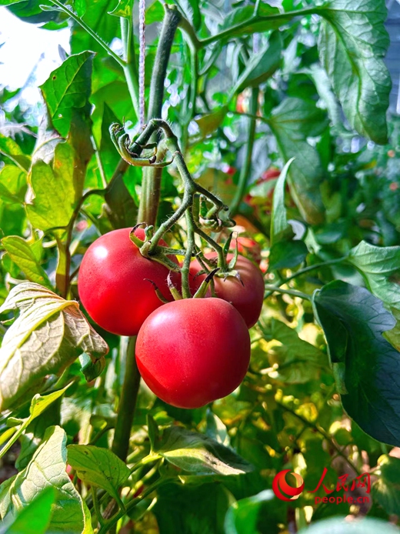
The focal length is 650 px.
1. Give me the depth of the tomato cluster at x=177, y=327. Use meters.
Maybe 0.385 meters.
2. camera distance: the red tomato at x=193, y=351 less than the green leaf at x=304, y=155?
Yes.
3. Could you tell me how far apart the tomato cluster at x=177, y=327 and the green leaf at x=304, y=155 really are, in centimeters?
Close to 33.5 centimeters.
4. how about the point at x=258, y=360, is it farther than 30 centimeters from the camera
Yes.
